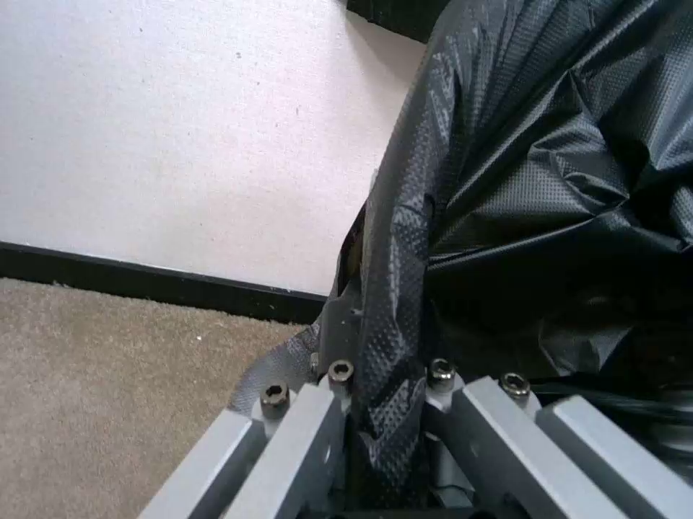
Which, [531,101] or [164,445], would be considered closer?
[531,101]

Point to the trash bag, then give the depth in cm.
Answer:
(549,179), 15.0 cm

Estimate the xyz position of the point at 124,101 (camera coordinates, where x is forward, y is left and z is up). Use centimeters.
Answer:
(44.2, 28.3, 15.4)

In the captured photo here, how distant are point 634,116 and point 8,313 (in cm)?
73.9

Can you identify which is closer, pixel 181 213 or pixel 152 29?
pixel 152 29

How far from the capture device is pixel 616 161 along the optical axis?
15.3cm

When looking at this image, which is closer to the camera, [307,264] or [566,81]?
[566,81]

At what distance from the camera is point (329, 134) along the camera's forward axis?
479 millimetres

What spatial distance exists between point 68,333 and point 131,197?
0.612ft

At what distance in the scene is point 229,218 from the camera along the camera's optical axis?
0.534 metres

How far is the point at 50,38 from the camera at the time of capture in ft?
1.321

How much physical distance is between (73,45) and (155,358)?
1.077ft

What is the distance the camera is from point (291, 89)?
447 mm

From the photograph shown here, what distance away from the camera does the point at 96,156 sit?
0.472 meters

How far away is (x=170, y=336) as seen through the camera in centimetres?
56.0

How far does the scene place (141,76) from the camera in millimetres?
428

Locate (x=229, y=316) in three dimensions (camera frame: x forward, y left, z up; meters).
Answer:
(0.612, 0.204, -0.069)

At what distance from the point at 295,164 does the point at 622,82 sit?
0.402m
